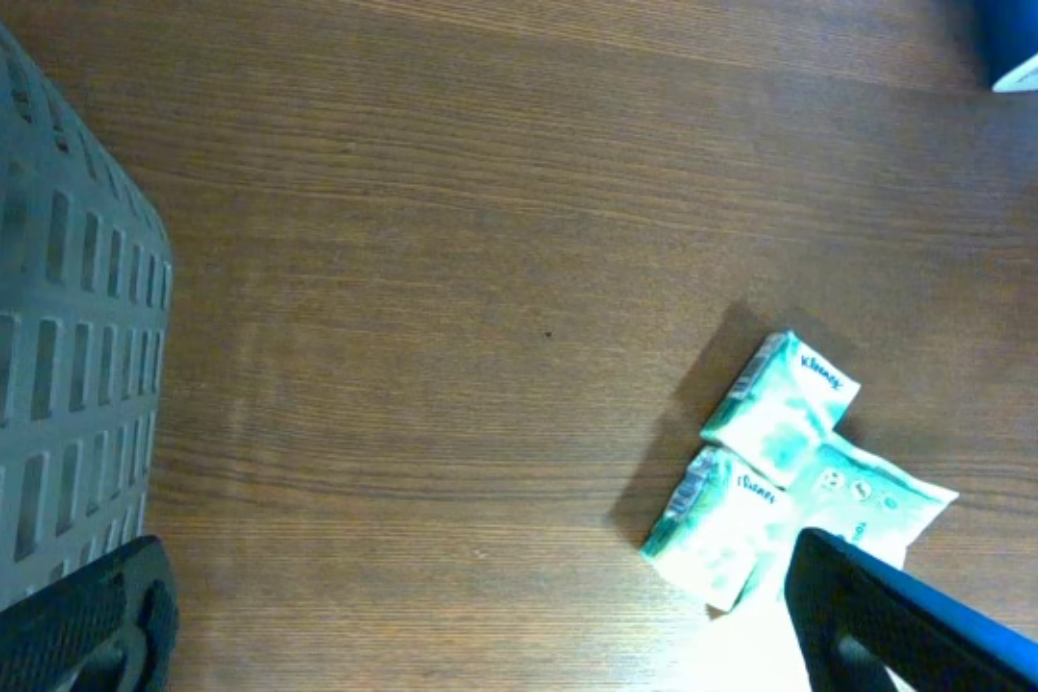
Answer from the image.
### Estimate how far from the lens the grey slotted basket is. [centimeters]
14.8 centimeters.

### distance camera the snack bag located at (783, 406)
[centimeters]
34.4 centimeters.

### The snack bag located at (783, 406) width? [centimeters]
5.5 centimeters.

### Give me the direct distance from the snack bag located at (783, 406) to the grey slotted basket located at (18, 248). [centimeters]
34.4 centimeters.

